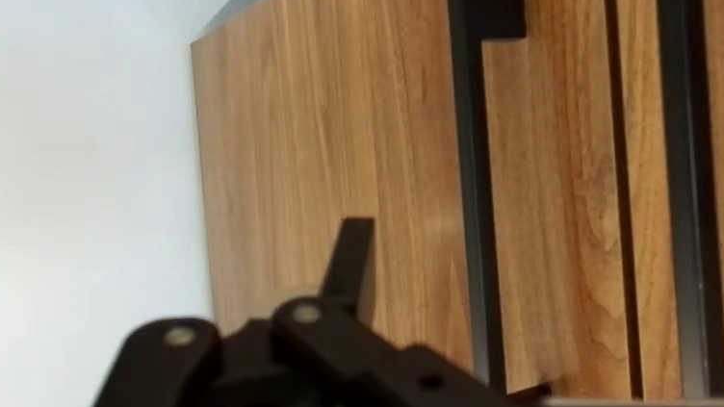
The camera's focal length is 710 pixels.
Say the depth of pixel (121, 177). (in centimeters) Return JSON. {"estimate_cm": 75.8}
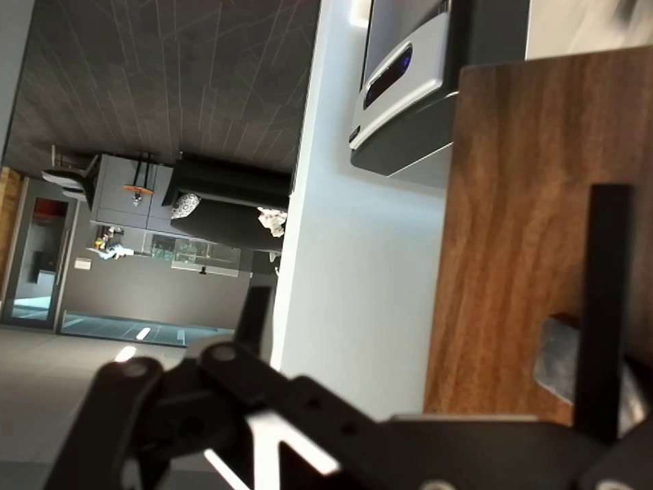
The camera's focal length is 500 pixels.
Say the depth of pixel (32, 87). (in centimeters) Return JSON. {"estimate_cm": 407.5}
